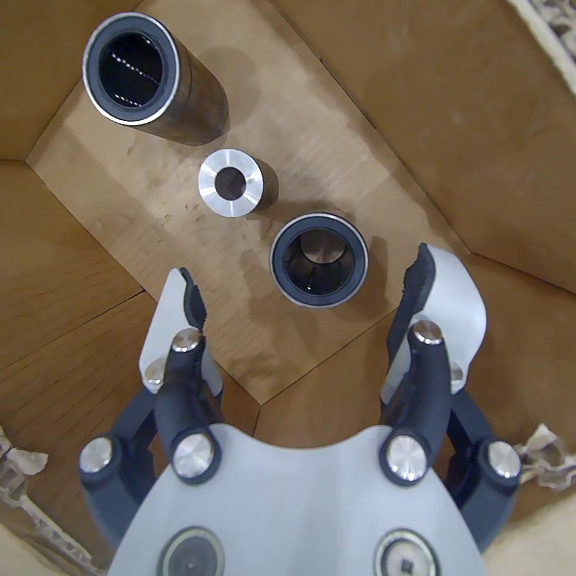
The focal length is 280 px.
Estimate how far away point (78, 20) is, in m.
0.160
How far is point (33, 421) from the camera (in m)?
0.119
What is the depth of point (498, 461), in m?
0.065
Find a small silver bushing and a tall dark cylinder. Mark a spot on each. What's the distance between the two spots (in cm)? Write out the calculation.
Small silver bushing: at (231, 182), depth ≈ 16.5 cm
Tall dark cylinder: at (138, 90), depth ≈ 15.5 cm
Difference across the image ≈ 7.1 cm
Depth difference = 16.5 - 15.5 = 1.0 cm
Total distance = sqrt(difference across the image^2 + depth difference^2) = sqrt(7.1^2 + 1.0^2) = 7.2 cm
